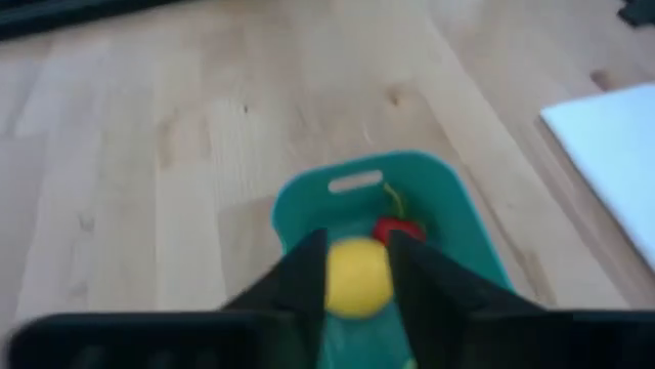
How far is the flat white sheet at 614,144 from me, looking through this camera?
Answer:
Roughly 241 millimetres.
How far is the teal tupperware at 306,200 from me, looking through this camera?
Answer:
Roughly 200 millimetres.
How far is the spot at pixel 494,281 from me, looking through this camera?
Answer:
Roughly 160 millimetres.
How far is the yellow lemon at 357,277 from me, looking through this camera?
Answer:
Roughly 166 millimetres.
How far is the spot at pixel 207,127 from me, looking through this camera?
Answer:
Roughly 287 millimetres.
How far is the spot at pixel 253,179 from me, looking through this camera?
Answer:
Roughly 258 millimetres.
